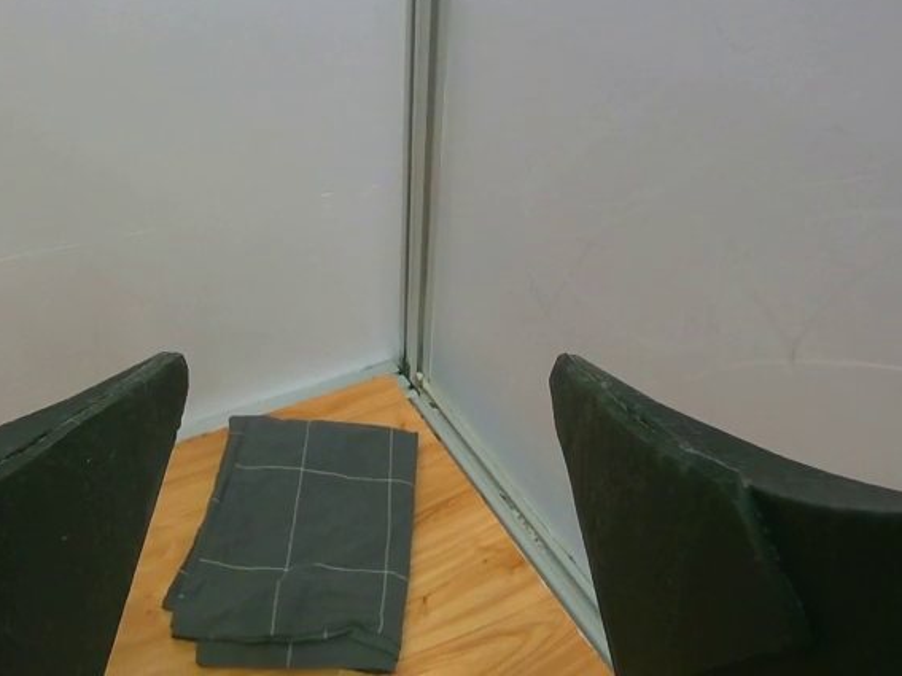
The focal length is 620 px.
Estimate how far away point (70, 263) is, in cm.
55.9
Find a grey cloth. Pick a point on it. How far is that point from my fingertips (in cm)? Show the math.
Where the fingertips would meet: at (366, 372), depth ≈ 14.9 cm
Grey cloth: at (293, 576), depth ≈ 50.5 cm
Ahead = object depth - fingertip depth = 50.5 - 14.9 = 35.6 cm
Right of the fingertips ≈ -7.5 cm
Down from the fingertips ≈ 21.5 cm
Distance = √(ahead² + right² + down²) = √(35.6² + (-7.5)² + 21.5²) = 42.3 cm
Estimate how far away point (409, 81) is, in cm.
61.1
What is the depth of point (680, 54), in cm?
36.0
